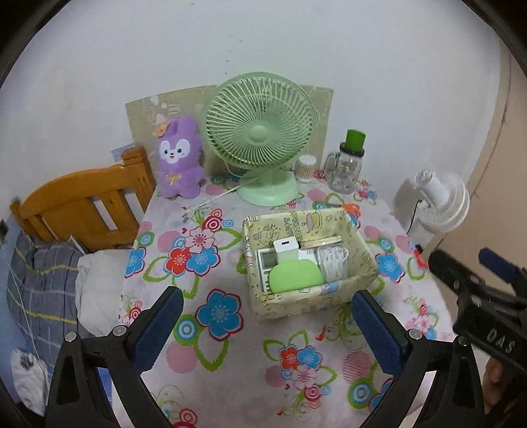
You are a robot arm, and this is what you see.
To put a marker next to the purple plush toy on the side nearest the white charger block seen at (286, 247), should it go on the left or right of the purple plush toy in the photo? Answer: right
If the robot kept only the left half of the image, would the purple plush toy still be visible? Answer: yes
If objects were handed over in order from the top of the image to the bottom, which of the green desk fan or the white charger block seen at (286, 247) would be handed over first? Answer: the green desk fan
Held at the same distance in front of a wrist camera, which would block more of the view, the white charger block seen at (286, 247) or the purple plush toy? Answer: the purple plush toy
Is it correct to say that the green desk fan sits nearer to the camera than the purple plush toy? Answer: yes
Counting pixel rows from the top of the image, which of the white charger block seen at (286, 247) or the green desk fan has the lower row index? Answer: the green desk fan
